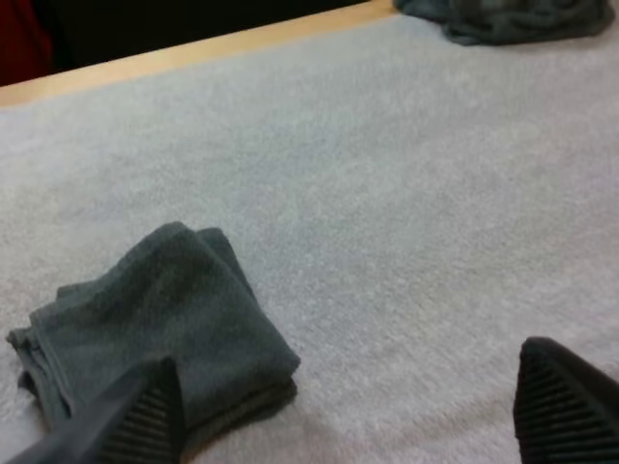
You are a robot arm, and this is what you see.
1. Looking at this photo, what's the depth of the spot at (236, 217)? A rough figure will do.
Approximately 0.52 metres.
2. Looking at this photo, what's the depth of the spot at (356, 260)? A rough figure will do.
Approximately 0.47 metres.
3. Looking at this photo, what's the depth of the spot at (101, 33)? A rough figure will do.
Approximately 1.23 metres.
4. Looking at this photo, what's the depth of the spot at (134, 323)? A rough figure will do.
Approximately 0.40 metres.
5. Looking at this photo, what's the depth of the spot at (405, 401)? A rough figure will do.
Approximately 0.38 metres.
6. Looking at this photo, what's the depth of the spot at (353, 386)? A rough figure will do.
Approximately 0.39 metres.
7. Tell me the distance between the camera and the spot at (524, 194). A rough figure will do.
Approximately 0.50 metres.
